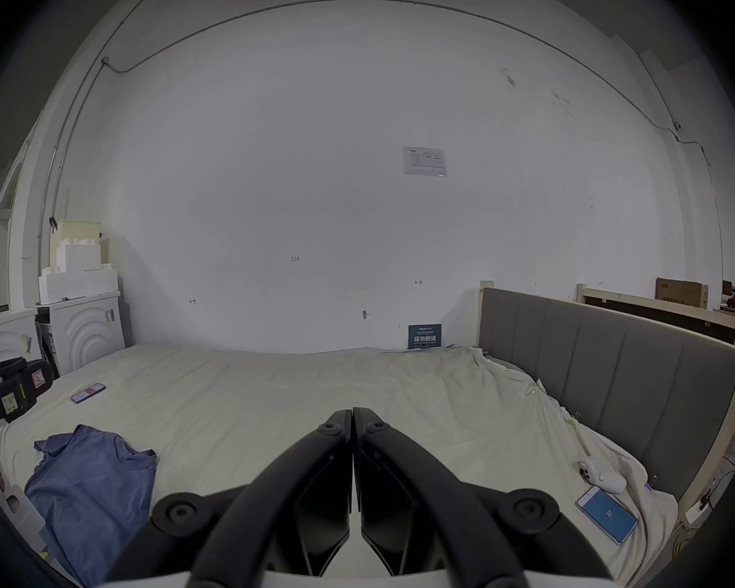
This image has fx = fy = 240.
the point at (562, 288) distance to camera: 125.1 centimetres.
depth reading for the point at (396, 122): 112.0 centimetres.
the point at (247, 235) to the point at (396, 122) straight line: 100.3 centimetres.
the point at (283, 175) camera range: 112.4 centimetres.
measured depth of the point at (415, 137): 113.4 centimetres.
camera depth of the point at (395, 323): 122.5 centimetres.
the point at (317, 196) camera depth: 114.6 centimetres.
